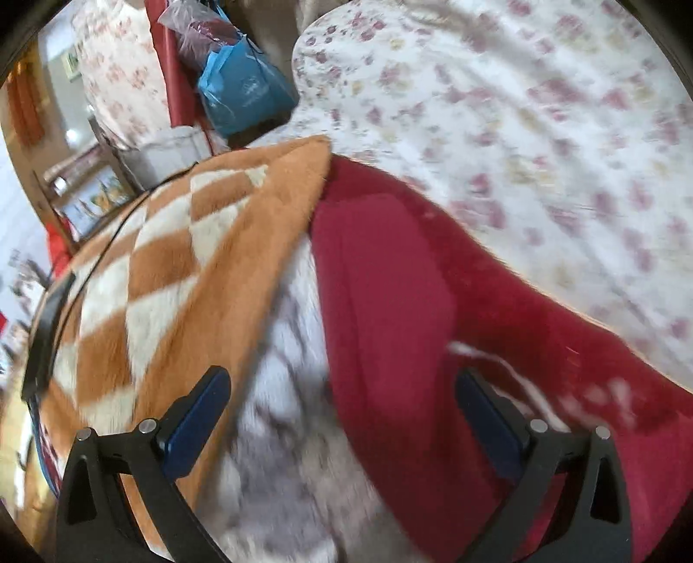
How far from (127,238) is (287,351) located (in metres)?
0.22

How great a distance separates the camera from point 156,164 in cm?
81.4

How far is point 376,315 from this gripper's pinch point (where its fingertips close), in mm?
52

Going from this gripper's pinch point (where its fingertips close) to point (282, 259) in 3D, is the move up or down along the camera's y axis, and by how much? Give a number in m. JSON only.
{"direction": "up", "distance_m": 0.056}

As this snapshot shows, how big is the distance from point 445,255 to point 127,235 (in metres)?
0.33

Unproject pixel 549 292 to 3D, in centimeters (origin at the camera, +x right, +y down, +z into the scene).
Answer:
(21.1, 0.2, 21.2)

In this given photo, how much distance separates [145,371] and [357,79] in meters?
0.42

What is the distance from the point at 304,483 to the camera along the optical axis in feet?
0.50

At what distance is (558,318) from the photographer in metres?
0.20

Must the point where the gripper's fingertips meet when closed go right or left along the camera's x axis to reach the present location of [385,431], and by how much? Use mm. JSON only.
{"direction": "right", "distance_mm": 25}

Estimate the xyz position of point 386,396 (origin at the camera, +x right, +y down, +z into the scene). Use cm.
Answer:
(2.7, 6.6, 15.4)

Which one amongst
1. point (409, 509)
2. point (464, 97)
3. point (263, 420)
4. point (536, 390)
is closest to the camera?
point (409, 509)

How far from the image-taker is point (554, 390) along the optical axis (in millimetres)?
157

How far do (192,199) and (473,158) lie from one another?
29.6 centimetres

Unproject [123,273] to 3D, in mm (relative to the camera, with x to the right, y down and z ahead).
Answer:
(-193, -15, 176)

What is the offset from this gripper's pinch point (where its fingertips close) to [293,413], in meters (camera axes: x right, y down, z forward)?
(-0.031, 0.042, 0.021)

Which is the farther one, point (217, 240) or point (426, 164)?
point (426, 164)

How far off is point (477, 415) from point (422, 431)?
0.255ft

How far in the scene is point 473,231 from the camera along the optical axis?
0.815 feet

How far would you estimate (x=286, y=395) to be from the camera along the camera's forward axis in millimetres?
153

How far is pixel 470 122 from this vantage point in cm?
21.8

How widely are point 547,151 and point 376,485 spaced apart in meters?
0.30

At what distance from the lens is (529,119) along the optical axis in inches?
6.91

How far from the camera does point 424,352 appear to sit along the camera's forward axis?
0.563 ft

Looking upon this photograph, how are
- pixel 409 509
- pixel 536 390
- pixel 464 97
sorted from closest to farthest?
1. pixel 409 509
2. pixel 536 390
3. pixel 464 97

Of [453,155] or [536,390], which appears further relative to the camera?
[453,155]

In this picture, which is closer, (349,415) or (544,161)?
(349,415)
